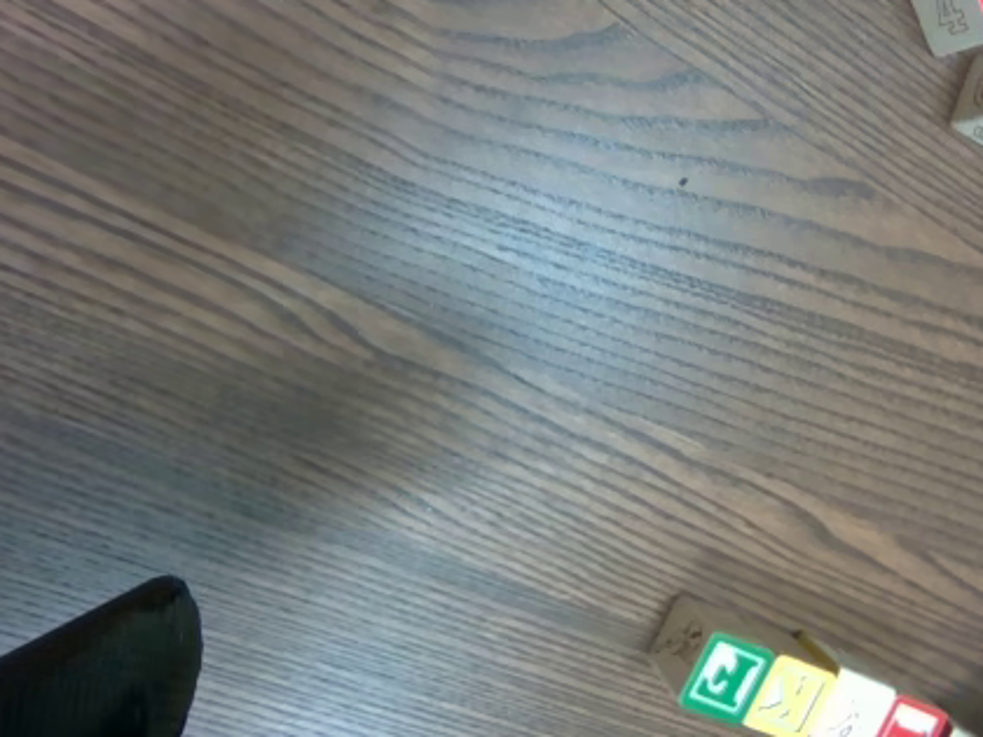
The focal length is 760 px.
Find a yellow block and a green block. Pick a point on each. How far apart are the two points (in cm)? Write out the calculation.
Yellow block: pixel (799, 684), depth: about 28.1 cm
Green block: pixel (731, 670), depth: about 27.2 cm
Gap across the image: about 2.9 cm
Depth gap = 28.1 - 27.2 = 0.9 cm
Distance = sqrt(gap across the image^2 + depth gap^2) = sqrt(2.9^2 + 0.9^2) = 3.0 cm
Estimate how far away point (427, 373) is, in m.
0.26
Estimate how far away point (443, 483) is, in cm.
26.2
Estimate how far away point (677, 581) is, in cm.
29.5
